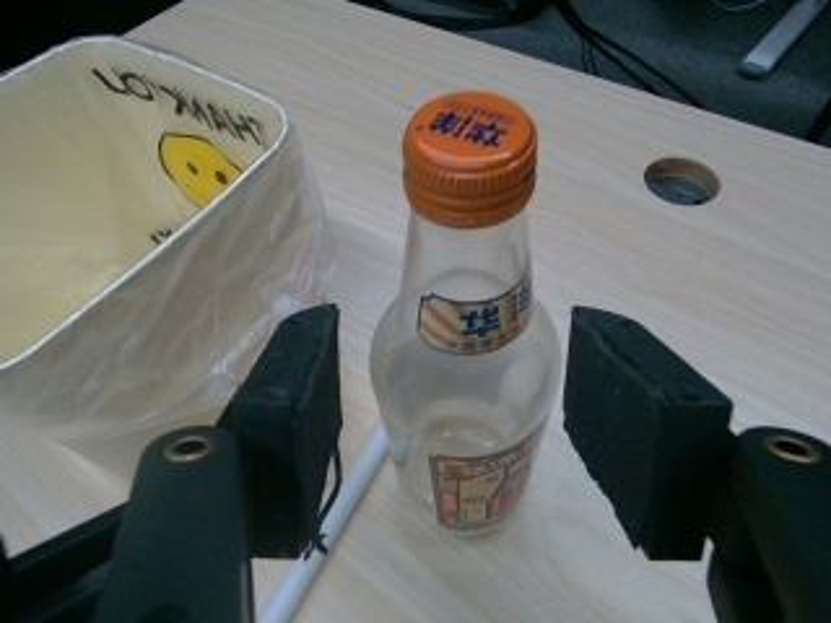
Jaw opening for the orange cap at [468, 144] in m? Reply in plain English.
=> The orange cap at [468, 144] is approximately 0.026m in width.
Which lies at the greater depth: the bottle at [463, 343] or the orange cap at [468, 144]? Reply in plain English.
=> Of the bottle at [463, 343] and the orange cap at [468, 144], the one sitting further away is the bottle.
